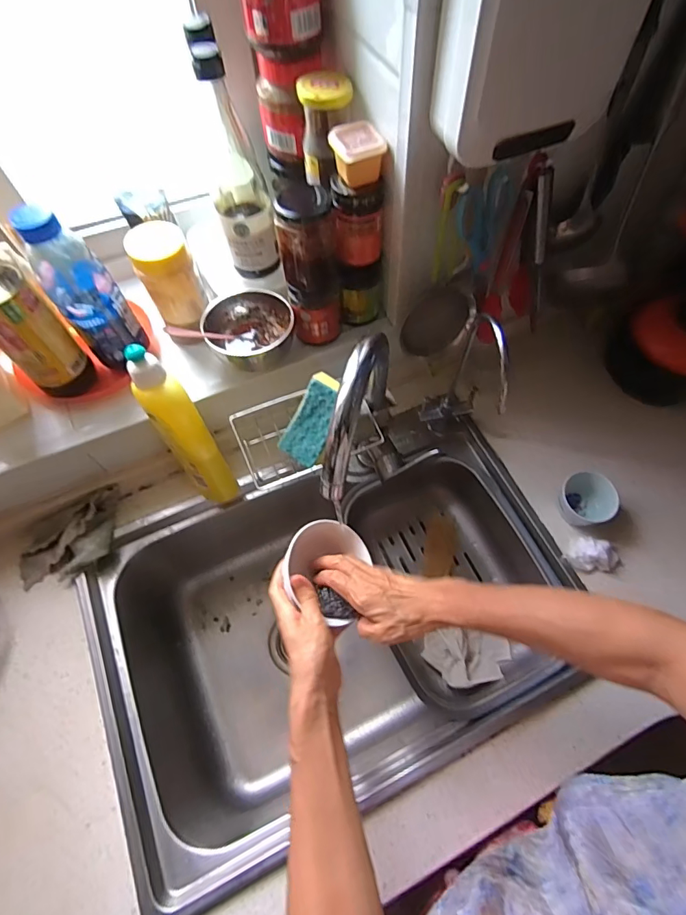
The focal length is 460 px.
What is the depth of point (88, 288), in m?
0.527
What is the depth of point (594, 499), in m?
0.638
